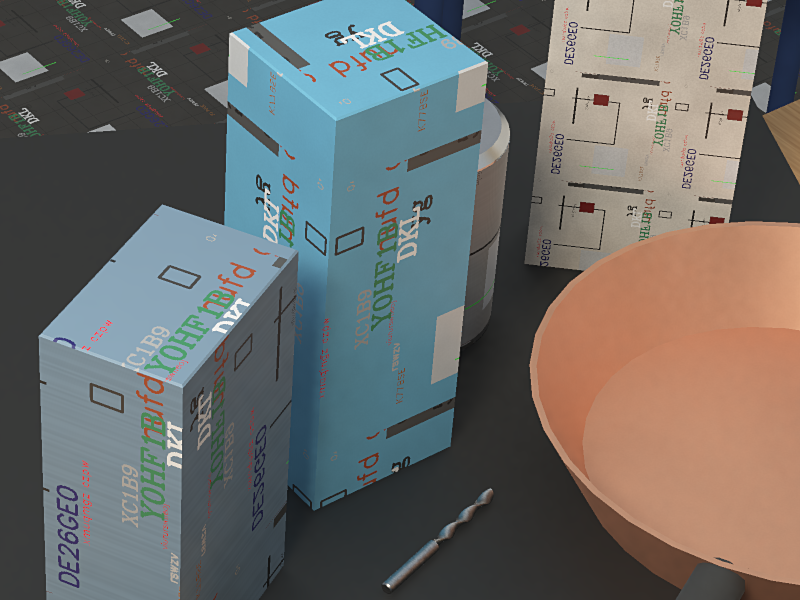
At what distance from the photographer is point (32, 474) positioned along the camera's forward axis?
1.13 metres

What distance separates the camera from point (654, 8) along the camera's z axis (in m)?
1.17

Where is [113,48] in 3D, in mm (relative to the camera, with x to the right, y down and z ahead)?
(-329, -289, 3057)

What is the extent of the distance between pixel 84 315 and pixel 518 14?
2.25 m

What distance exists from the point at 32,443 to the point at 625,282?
0.28 m

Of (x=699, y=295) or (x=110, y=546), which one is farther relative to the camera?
(x=699, y=295)

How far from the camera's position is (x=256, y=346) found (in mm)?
984

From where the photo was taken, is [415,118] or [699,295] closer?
[415,118]

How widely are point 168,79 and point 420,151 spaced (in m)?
2.00

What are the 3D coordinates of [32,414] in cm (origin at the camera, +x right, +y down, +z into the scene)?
(-16.0, 5.0, 116.1)

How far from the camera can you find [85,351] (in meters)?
0.94

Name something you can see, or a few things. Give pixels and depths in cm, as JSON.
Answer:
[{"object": "box", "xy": [363, 221], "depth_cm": 104.0}]

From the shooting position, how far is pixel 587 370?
118.4 centimetres

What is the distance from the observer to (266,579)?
1081 mm

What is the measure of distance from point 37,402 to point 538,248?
0.25 m

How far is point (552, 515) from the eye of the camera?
3.711 feet

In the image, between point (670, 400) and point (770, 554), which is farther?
point (670, 400)

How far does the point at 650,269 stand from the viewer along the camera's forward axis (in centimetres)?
121.3
